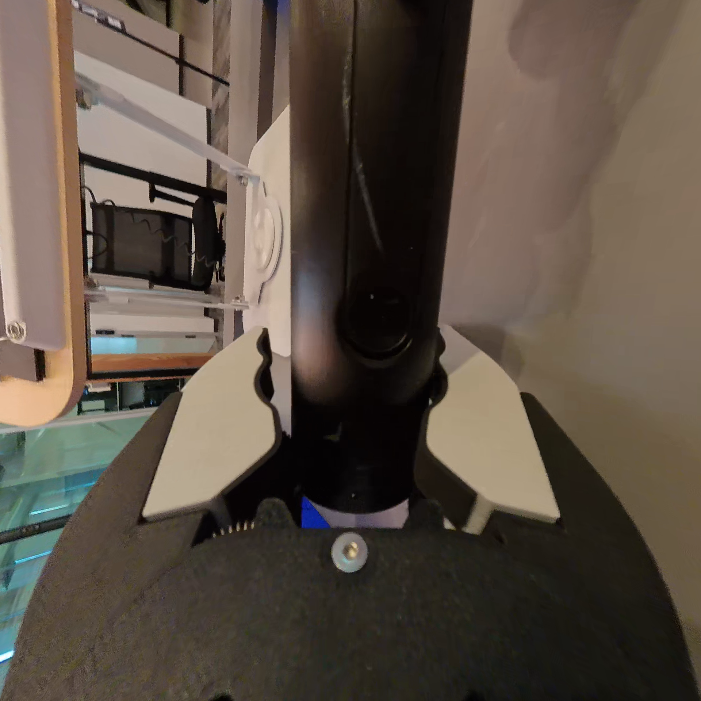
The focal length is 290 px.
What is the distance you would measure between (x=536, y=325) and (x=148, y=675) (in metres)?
0.129

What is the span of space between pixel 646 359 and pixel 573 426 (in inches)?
1.15

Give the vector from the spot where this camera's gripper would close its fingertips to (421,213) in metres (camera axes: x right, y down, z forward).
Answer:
(0.015, -0.021, -0.076)

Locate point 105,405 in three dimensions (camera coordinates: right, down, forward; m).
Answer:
(-4.045, 0.913, 4.853)

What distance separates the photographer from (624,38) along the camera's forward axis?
8.8cm

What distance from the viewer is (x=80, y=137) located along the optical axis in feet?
10.343

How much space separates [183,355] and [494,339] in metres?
2.707

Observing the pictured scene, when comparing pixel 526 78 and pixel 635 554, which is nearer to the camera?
pixel 635 554

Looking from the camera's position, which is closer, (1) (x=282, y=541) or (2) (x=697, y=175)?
(1) (x=282, y=541)

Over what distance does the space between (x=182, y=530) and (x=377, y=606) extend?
0.125ft

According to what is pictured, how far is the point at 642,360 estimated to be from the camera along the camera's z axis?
8.6 cm

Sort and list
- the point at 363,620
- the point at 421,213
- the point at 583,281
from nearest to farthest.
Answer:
the point at 363,620
the point at 421,213
the point at 583,281

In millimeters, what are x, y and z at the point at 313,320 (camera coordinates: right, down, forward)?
(-9, -8, 74)

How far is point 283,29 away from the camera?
28.2 cm

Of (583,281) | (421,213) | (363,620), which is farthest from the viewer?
(583,281)

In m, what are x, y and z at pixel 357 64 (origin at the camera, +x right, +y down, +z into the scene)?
(0.001, -0.056, 0.058)

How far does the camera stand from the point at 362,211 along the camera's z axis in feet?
0.217

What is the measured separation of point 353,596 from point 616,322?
0.104 meters

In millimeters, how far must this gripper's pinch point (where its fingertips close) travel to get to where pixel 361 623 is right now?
113

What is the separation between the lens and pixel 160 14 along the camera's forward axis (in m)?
4.976

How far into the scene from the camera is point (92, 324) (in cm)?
302.9

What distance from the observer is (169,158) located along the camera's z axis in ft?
11.975

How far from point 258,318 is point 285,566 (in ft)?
1.039

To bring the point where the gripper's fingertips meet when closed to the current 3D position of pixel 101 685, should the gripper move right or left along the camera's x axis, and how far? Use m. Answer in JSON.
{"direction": "left", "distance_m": 0.032}

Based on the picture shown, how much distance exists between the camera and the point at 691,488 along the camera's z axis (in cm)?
7.9

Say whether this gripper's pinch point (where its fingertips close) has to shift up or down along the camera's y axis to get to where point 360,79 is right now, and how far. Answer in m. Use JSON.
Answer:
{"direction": "up", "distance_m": 0.044}

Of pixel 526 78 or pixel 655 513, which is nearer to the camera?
pixel 655 513
